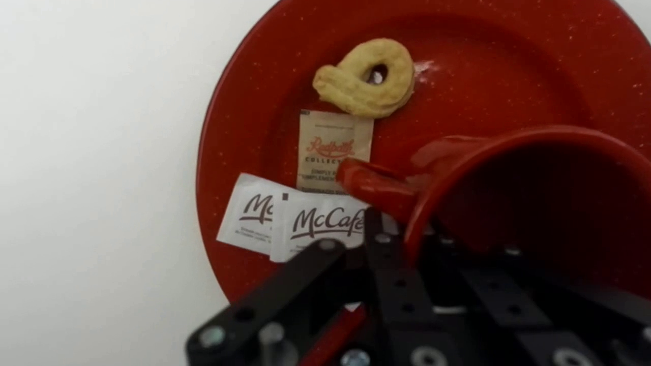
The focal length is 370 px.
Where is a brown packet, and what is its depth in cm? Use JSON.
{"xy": [332, 144], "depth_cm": 22.0}
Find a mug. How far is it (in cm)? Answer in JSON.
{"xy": [539, 213], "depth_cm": 18.3}
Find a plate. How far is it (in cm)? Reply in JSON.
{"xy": [498, 71], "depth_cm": 21.1}
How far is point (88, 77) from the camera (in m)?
0.223
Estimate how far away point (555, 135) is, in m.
0.119
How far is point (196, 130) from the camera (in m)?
0.226
